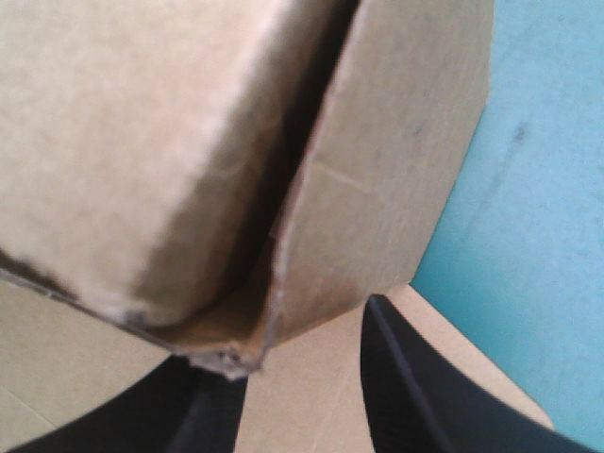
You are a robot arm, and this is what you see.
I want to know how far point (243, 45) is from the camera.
5.9cm

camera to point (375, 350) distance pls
10.1cm

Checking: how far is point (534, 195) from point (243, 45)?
21.1cm

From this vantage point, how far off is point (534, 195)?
23.1cm

